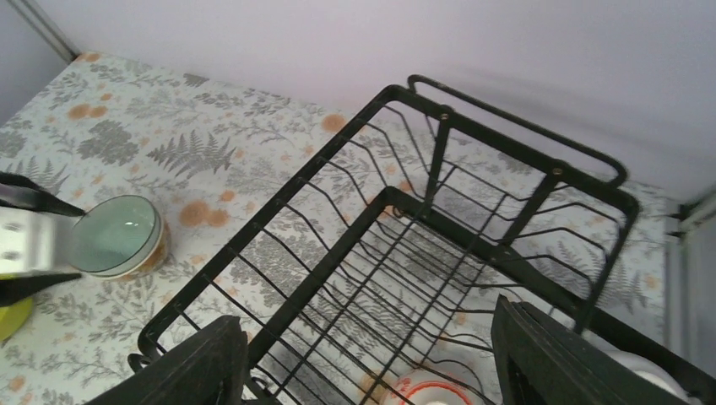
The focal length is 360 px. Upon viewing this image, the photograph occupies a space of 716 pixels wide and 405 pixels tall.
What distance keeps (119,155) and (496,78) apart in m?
0.61

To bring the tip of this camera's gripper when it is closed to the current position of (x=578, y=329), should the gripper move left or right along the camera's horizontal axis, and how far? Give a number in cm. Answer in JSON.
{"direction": "right", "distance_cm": 12.5}

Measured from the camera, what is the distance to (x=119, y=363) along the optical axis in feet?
1.47

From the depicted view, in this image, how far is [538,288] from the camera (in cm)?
41.4

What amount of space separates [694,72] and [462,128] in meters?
0.28

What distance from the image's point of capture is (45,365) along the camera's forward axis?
0.46m

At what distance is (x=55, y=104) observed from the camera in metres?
0.70

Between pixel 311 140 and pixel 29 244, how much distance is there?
1.335ft

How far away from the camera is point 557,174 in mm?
261

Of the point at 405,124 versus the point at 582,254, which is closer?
the point at 582,254

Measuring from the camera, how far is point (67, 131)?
65.8cm

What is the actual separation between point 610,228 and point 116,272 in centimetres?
63.3

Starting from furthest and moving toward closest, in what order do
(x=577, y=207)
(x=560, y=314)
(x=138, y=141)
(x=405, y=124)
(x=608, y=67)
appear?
(x=138, y=141)
(x=405, y=124)
(x=577, y=207)
(x=560, y=314)
(x=608, y=67)

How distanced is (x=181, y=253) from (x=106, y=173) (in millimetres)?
225

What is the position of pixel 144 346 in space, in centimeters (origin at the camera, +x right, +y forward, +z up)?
(-13.0, 21.7, -8.5)

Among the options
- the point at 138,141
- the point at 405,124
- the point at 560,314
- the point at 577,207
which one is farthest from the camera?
the point at 138,141

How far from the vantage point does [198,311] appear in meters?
0.47

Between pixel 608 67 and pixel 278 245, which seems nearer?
pixel 608 67

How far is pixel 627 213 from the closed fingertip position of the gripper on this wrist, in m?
0.22

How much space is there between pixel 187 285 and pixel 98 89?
0.69 m

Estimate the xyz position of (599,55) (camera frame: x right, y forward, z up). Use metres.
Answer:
(0.259, 0.388, 0.163)

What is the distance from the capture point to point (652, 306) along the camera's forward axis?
43.3 cm

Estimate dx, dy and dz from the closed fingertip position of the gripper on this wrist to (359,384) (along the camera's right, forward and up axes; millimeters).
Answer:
(-2, 322, -173)

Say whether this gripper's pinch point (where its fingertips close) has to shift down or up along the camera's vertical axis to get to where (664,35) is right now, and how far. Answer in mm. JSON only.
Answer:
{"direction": "up", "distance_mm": 199}

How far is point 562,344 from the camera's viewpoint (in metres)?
0.07

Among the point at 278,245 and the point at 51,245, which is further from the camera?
the point at 278,245

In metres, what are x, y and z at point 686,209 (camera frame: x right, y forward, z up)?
(0.461, 0.507, -0.006)
